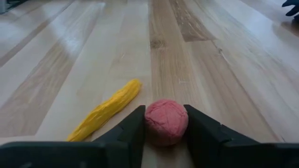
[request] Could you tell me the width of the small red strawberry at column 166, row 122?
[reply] 0.024 m
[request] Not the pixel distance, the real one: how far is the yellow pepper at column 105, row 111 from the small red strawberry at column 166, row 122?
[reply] 0.044 m
